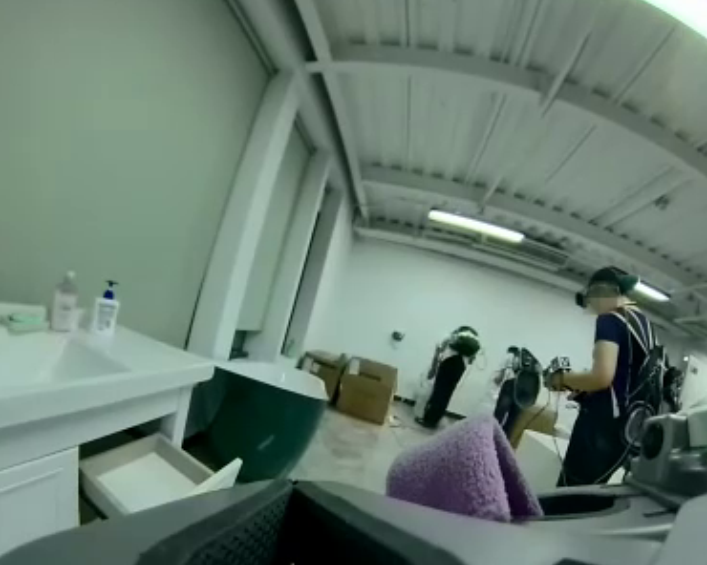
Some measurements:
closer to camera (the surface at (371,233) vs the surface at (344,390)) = surface at (344,390)
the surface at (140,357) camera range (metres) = 0.56
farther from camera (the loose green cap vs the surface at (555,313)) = not visible
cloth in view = yes
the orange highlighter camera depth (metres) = no orange highlighter visible
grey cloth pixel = not in the image
